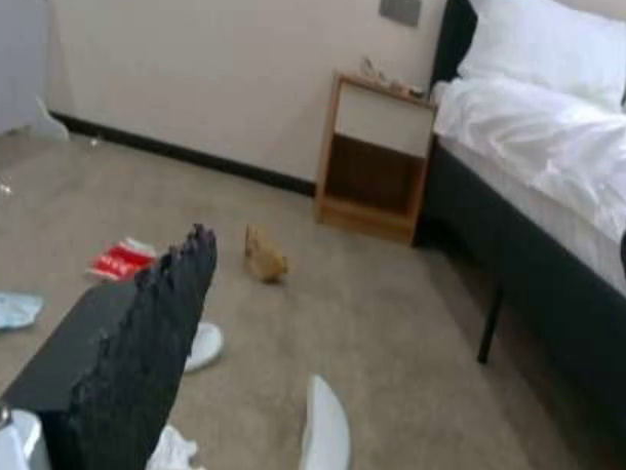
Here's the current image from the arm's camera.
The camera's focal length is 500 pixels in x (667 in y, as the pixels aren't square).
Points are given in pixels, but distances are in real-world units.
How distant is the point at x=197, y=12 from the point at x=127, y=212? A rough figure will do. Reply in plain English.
The vector from the point at x=127, y=212 to the point at x=197, y=12 has a length of 3 feet.
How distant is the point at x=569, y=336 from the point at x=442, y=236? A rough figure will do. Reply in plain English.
The vector from the point at x=442, y=236 to the point at x=569, y=336 has a length of 4 feet.
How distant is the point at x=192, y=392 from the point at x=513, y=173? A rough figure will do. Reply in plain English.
The vector from the point at x=513, y=173 to the point at x=192, y=392 has a length of 3 feet.
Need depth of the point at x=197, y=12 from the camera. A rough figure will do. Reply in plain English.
The point at x=197, y=12 sits 7 feet from the camera.
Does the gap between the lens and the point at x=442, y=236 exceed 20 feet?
No.
